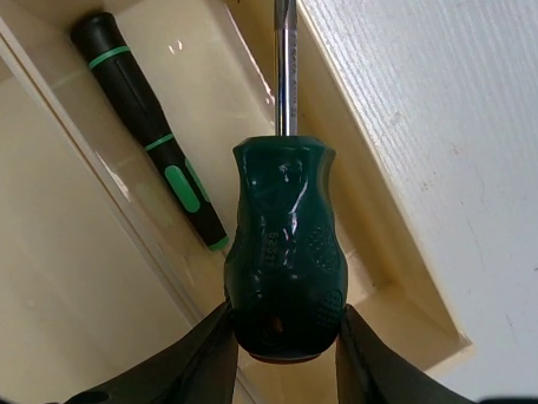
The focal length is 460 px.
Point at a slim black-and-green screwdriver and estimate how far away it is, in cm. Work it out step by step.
Location: (146, 136)
Edge pixels: (85, 15), (210, 248)
Size in pixels = sqrt((210 - 85)^2 + (248 - 15)^2) = 264 px
True size ≈ 9.9 cm
Distance = focal length * true size / size in pixels = 460 * 9.9 / 264 = 17.2 cm
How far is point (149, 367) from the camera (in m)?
0.09
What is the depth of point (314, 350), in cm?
12.6
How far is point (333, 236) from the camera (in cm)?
12.6
